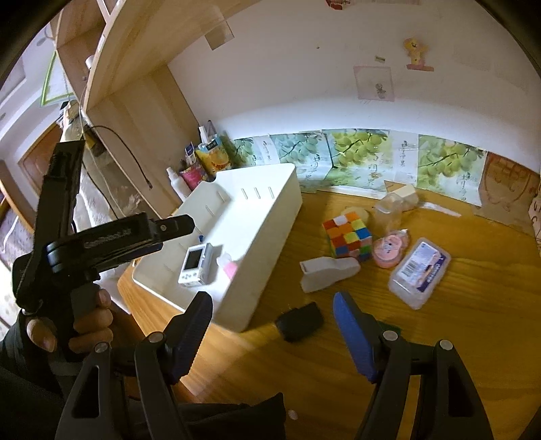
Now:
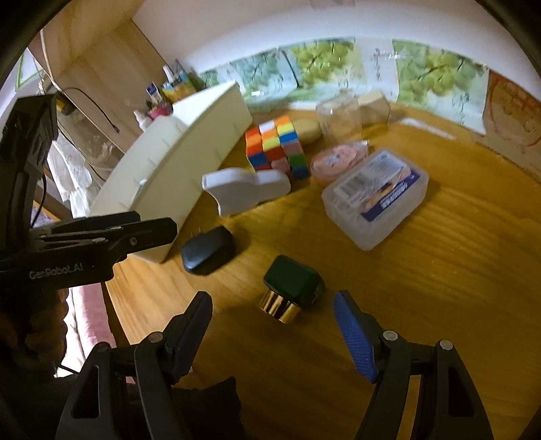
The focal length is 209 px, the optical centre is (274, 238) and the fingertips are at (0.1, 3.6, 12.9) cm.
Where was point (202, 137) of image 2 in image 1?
[275, 220]
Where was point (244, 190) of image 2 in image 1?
[332, 274]
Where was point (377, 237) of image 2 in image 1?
[423, 300]
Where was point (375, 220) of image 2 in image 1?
[424, 290]
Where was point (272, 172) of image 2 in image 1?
[349, 259]
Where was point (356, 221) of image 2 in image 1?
[415, 293]
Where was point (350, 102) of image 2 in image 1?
[397, 199]
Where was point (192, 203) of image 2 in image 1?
[265, 280]
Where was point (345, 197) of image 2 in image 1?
[406, 278]
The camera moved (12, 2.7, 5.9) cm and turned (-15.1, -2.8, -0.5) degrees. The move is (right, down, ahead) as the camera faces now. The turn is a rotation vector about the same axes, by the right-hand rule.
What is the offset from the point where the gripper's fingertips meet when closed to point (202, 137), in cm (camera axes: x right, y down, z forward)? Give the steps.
Match in image 1: (275, 220)
Lens distortion: too large to triangulate
Depth by eye ≈ 25.4 cm
Right of the camera ≈ -10.0 cm
Down from the camera ≈ -14.0 cm
From the fingertips = (right, down, depth) - fingertips = (-10.0, -14.0, 25.4) - (0.1, 3.6, 12.9) = (-10.1, -17.6, 12.5) cm
Is that point where the fingertips would close? no
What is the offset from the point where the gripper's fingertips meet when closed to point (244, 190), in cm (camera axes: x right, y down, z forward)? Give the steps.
Match in image 1: (332, 274)
Lens distortion: small
Corrected for the turn = (332, 274) rotated by (15.1, 2.8, 0.5) degrees = (342, 219)
Shift in x = 342 - 244 = 98 px
Pixels from centre = 342 - 274 = 68 px
Depth = (focal length · move right - pixels from centre · move ahead) / shift = (209 · 12 - 68 · 5.9) / 98 = (2508 - 401.2) / 98 = 2106.8 / 98 = 21.5 cm
Right of the camera ≈ -3.1 cm
Down from the camera ≈ -5.1 cm
From the fingertips = (right, down, depth) - fingertips = (-3.1, -5.1, 21.5) - (0.1, 3.6, 12.9) = (-3.2, -8.7, 8.6) cm
Is that point where the fingertips would close? no
